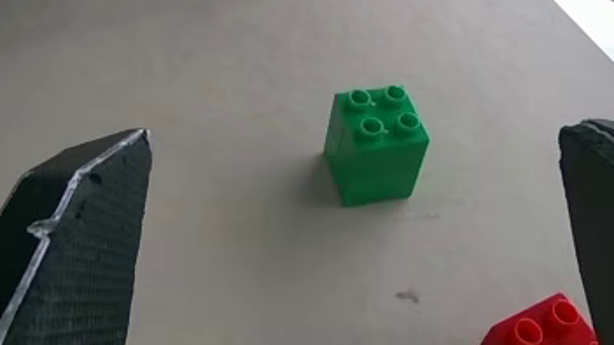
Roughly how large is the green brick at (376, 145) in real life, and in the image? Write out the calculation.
Actual size ≈ 4.4 cm
Edges: (369, 89), (384, 199)
Size in pixels = sqrt((384 - 369)^2 + (199 - 89)^2) = 111 px
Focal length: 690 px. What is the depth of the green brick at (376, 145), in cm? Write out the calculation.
Depth = focal length * actual size / size in pixels = 690 * 4.4 / 111 = 27.4 cm
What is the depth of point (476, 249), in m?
0.26
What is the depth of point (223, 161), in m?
0.28
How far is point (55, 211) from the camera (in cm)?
7.1
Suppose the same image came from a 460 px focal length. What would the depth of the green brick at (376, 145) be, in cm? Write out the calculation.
Depth = focal length * actual size / size in pixels = 460 * 4.4 / 111 = 18.2 cm
